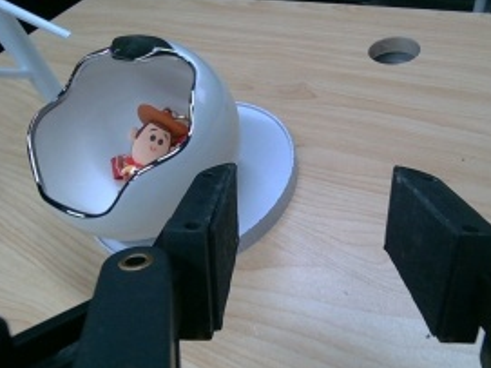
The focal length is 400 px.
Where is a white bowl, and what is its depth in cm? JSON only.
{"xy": [142, 71], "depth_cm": 28.1}
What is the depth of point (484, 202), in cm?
25.7
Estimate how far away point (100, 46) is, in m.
0.518
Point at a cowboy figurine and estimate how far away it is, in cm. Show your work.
Pixel: (158, 136)
Endpoints: (112, 171), (171, 112)
Size in pixels = √((171 - 112)² + (171 - 112)²) = 83 px
Physical size ≈ 6.4 cm
Distance from the camera = focal length · physical size / size in pixels = 400 · 6.4 / 83 = 30.8 cm
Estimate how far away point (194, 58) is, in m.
0.230
